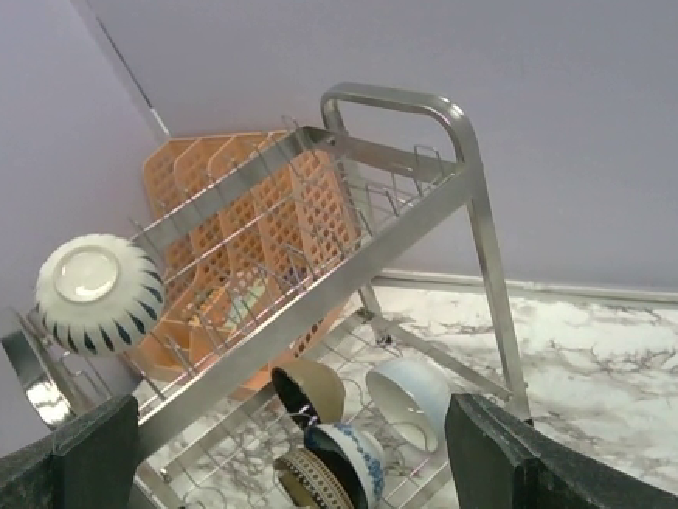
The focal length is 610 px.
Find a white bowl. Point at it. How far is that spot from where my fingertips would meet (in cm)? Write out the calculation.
Where the fingertips would meet: at (293, 403), depth ≈ 14.9 cm
White bowl: at (98, 287), depth ≈ 50.2 cm
Ahead = object depth - fingertip depth = 50.2 - 14.9 = 35.3 cm
Right of the fingertips ≈ -17.7 cm
Down from the fingertips ≈ -5.2 cm
Distance = sqrt(ahead^2 + right^2 + down^2) = sqrt(35.3^2 + (-17.7)^2 + (-5.2)^2) = 39.8 cm
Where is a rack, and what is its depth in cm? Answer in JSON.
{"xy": [205, 500], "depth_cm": 82.8}
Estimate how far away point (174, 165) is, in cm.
99.9
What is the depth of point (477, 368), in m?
0.835
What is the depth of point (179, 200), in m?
1.115
